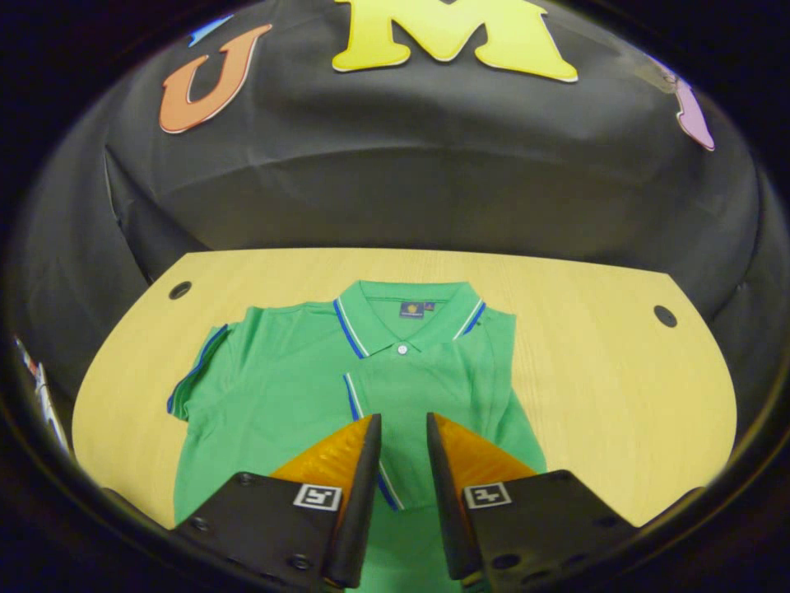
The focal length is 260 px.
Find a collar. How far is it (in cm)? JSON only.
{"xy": [458, 310], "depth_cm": 31.3}
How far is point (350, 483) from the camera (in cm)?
7.7
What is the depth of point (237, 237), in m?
0.45
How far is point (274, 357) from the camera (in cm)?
26.0
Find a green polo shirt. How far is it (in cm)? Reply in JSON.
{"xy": [396, 352], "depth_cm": 26.8}
